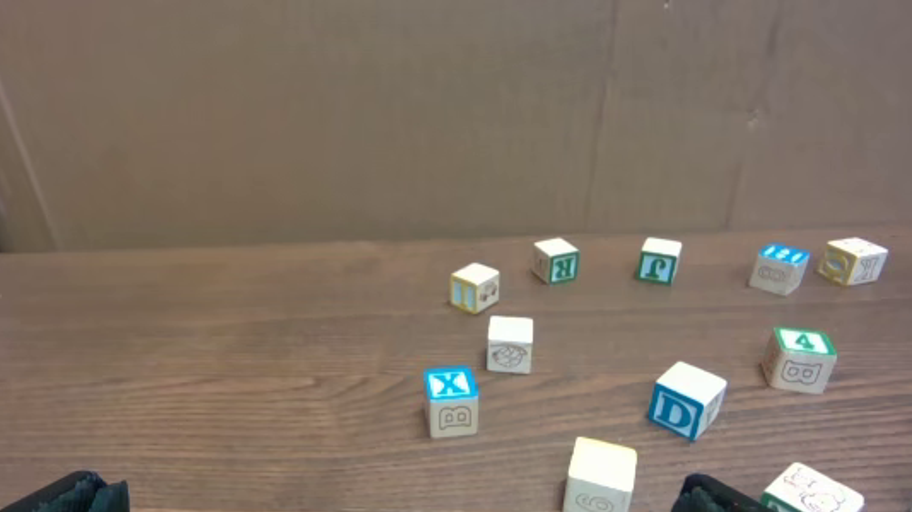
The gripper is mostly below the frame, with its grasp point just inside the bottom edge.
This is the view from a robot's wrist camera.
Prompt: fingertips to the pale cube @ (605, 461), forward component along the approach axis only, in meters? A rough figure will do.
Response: It's 0.15 meters.

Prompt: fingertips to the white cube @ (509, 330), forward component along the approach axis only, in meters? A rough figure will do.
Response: It's 0.27 meters.

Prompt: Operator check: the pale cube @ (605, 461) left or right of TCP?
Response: I'm going with right.

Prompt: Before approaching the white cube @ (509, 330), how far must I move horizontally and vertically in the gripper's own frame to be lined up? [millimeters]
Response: Go 92 millimeters to the right and 112 millimeters down.

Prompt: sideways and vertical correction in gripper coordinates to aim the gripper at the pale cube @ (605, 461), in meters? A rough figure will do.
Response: The sideways and vertical offset from the gripper's axis to the pale cube @ (605, 461) is 0.12 meters to the right and 0.12 meters down.

